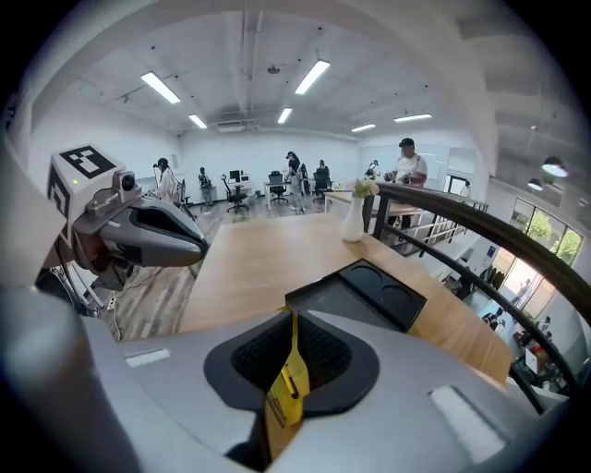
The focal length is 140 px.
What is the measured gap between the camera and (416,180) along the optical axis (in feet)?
4.777

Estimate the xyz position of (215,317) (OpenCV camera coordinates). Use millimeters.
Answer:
(-205, 198, 307)

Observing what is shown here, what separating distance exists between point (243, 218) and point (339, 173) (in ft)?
16.286

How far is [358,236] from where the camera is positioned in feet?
2.020

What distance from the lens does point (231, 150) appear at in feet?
15.277

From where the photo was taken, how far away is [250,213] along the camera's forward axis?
3.833 metres

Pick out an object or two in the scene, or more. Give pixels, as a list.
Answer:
- bag (287, 382)

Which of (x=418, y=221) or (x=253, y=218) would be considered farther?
(x=253, y=218)

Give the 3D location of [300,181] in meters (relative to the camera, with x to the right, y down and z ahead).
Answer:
(0.149, -1.584, 3.582)

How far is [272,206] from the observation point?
4.402 metres

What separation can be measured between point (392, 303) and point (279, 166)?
6117mm

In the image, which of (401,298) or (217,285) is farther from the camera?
(217,285)

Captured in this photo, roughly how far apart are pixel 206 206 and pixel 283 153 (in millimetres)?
3733

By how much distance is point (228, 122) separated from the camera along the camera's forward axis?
12.426ft

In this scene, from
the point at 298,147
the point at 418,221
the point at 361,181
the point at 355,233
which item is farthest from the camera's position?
the point at 298,147

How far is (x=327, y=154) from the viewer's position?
558.7 cm

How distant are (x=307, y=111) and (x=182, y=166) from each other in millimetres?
5238

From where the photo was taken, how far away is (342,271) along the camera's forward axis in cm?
34.3
